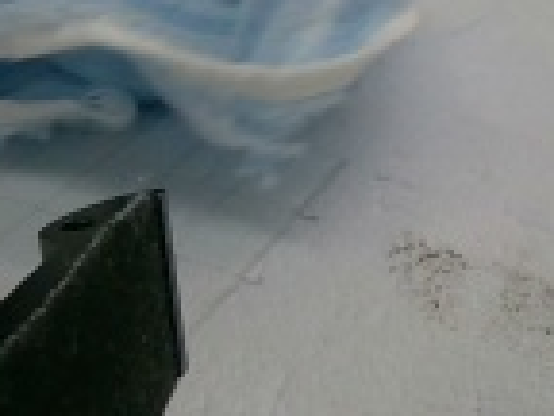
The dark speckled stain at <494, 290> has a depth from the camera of 17 cm.
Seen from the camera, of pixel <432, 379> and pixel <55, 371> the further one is pixel <432, 379>.
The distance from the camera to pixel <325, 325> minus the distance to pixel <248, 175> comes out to -4 cm.
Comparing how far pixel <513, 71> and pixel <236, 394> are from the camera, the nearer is pixel <236, 394>.
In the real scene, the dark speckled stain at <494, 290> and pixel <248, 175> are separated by 7 cm, point to point.
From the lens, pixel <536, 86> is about 24 cm away.
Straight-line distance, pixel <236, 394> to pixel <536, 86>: 13 cm.
